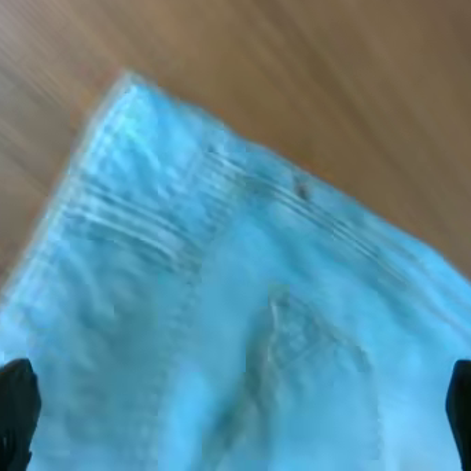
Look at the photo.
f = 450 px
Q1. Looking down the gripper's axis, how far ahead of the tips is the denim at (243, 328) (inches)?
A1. approx. 5.2 in

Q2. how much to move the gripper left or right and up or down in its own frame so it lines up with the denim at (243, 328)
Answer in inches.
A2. 0.1 in left, 3.7 in down

